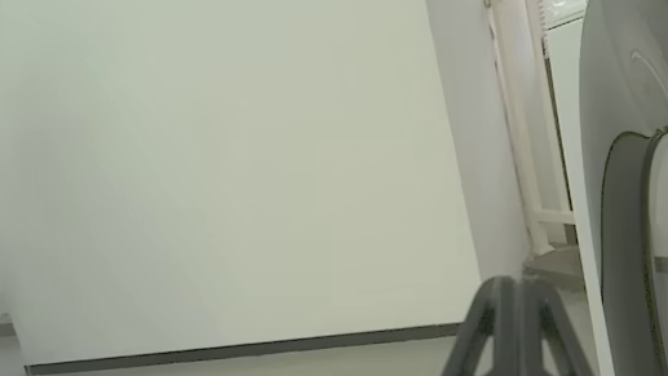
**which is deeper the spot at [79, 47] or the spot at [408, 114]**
spot at [79, 47]

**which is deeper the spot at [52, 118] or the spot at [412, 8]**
spot at [52, 118]

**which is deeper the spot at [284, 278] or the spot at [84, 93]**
spot at [84, 93]

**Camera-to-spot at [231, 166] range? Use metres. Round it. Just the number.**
2.2

